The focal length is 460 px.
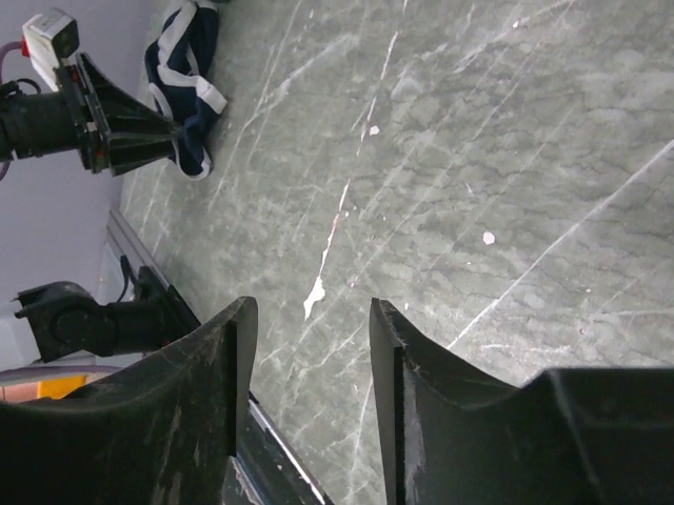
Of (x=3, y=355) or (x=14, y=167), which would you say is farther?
(x=14, y=167)

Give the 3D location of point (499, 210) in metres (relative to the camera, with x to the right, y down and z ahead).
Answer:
(0.085, -0.022, 0.239)

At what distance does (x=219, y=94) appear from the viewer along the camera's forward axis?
0.46 meters

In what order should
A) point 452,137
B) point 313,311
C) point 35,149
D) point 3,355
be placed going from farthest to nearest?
point 3,355
point 35,149
point 313,311
point 452,137

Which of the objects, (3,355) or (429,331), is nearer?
(429,331)

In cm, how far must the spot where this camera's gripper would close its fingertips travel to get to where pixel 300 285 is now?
21.7

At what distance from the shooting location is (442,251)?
26.5 centimetres

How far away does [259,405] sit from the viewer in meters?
0.41

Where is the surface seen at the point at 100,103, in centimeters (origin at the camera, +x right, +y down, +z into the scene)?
(-22.5, -14.2, 42.8)

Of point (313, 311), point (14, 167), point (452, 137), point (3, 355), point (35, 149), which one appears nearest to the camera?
point (452, 137)

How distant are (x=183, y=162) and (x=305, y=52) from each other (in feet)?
0.66

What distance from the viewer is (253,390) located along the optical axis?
41.6cm

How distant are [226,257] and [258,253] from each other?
59 millimetres

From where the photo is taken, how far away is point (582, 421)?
3.5cm

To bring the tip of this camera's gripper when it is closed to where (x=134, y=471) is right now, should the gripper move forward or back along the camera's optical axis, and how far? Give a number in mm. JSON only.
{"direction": "back", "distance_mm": 86}

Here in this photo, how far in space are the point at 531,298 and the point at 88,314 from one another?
0.44m

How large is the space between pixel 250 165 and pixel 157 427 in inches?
14.78

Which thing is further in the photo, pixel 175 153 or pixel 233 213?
pixel 175 153

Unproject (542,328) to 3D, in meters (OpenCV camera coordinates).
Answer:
(0.099, 0.037, 0.220)

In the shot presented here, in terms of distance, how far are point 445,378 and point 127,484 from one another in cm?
5.2

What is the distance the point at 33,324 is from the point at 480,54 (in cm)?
46.6

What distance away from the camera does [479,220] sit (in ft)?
0.81

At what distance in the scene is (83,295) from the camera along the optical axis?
476mm

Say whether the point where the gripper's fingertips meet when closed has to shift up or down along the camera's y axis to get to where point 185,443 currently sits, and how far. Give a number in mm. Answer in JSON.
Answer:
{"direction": "down", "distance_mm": 18}

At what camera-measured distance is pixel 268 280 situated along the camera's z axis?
1.315 ft

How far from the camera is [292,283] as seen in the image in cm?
37.3

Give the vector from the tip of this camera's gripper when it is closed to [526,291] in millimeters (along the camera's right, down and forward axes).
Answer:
(101, 2, 78)
